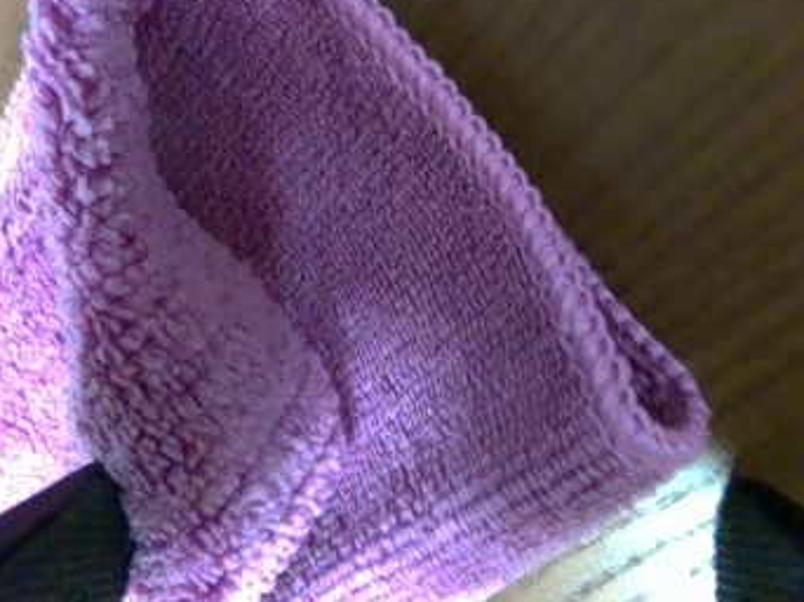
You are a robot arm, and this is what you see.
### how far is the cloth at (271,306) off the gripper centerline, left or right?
Left: 1.9cm

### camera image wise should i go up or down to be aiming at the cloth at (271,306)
Up

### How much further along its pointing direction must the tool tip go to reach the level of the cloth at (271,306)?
1.4cm

